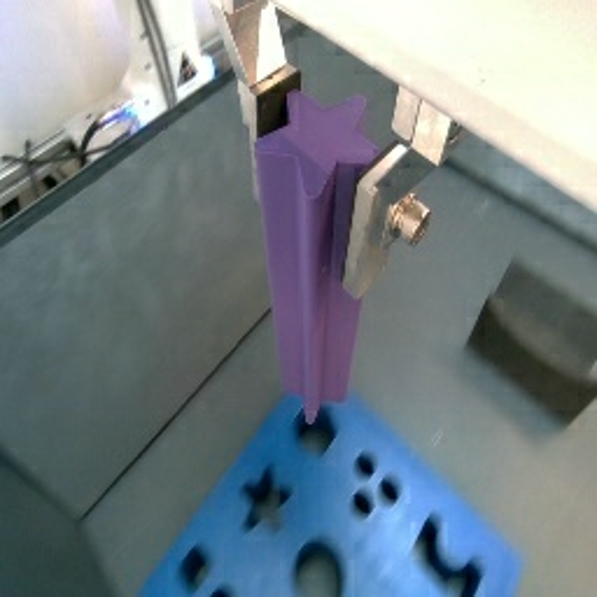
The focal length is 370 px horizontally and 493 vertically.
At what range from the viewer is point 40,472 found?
0.357 meters

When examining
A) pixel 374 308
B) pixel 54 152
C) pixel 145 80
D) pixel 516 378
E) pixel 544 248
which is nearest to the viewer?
pixel 516 378

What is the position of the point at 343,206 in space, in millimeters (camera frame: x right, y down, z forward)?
(18, -25, 127)

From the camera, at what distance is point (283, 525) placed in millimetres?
321

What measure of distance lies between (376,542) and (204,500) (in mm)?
180

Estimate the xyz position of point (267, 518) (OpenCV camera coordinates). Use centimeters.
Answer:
(-2.3, 15.6, 34.7)

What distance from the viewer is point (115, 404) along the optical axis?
391 millimetres

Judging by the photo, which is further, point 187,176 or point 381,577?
point 187,176

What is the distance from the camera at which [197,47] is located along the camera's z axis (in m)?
0.577

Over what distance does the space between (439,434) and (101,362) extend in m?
0.370

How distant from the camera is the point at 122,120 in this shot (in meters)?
0.632

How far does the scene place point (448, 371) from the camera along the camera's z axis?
436mm

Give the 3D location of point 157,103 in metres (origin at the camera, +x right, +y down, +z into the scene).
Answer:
(-0.216, -0.239, 0.584)

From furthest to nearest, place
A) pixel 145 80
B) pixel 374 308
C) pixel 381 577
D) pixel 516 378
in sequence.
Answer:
pixel 145 80
pixel 374 308
pixel 516 378
pixel 381 577

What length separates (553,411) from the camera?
15.78 inches

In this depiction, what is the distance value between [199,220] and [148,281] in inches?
3.16

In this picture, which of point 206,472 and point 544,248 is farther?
point 544,248

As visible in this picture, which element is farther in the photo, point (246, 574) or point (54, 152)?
point (54, 152)

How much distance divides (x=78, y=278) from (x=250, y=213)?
20.4cm

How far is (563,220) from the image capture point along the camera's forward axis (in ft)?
1.708

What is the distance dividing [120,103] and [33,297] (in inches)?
15.36

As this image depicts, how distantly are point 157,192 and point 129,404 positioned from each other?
0.591ft

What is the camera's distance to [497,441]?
394mm
